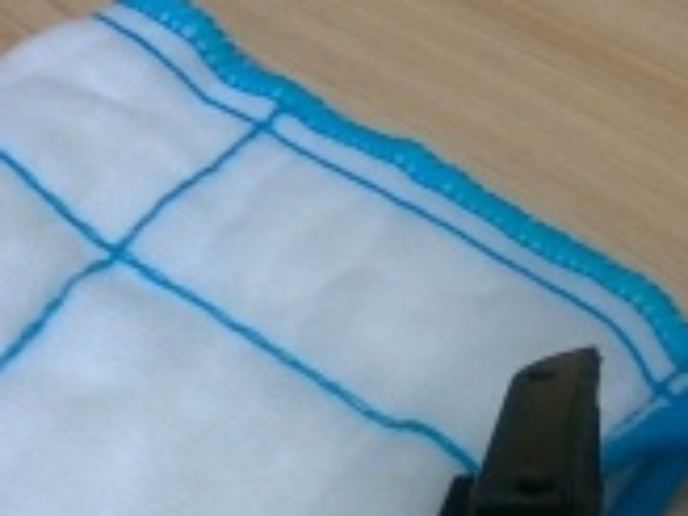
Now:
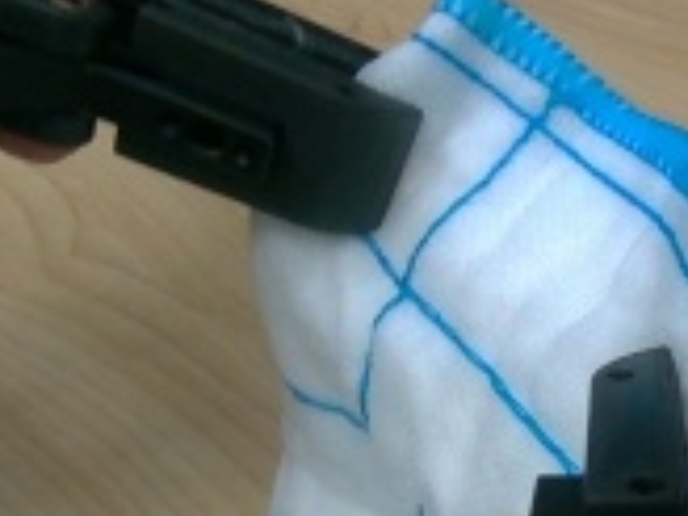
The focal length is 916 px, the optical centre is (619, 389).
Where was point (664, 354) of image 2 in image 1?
moved
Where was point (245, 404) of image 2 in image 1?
out of view
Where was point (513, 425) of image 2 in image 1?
moved
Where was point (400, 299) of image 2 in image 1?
moved
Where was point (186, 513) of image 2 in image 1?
out of view
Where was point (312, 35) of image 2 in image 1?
moved
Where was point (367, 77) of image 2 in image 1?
moved
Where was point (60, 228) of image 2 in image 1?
out of view
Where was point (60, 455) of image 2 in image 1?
out of view
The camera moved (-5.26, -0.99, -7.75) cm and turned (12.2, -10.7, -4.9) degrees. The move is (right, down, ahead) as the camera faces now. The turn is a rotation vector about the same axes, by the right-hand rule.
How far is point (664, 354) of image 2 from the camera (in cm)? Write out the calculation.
Match in image 1: it moved, so can't triangulate
Depth by eye ≈ 9.9 cm
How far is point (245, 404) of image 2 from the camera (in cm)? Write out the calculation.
Match in image 1: out of view, so can't triangulate
Depth by eye ≈ 25.7 cm
